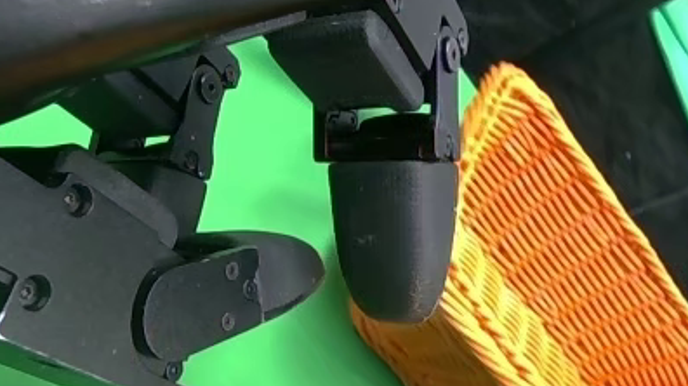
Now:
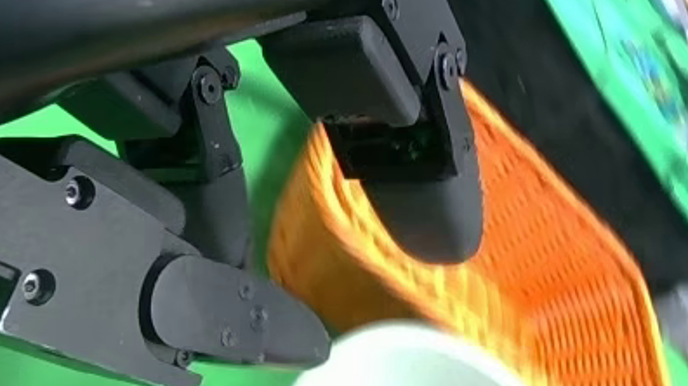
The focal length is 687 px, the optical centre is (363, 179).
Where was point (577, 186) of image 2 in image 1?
[670, 272]
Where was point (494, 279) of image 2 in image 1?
[576, 361]
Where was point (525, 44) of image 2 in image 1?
[640, 115]
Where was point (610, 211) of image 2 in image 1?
out of view
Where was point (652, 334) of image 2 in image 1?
out of view
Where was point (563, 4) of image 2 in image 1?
out of view
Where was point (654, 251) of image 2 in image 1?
out of view
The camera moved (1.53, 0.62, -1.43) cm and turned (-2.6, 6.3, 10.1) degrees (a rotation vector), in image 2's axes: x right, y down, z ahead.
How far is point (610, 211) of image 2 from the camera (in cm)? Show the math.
Match in image 1: out of view, so can't triangulate
Depth ≈ 93.4 cm
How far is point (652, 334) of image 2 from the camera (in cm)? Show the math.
Match in image 1: out of view, so can't triangulate
Depth ≈ 45.2 cm
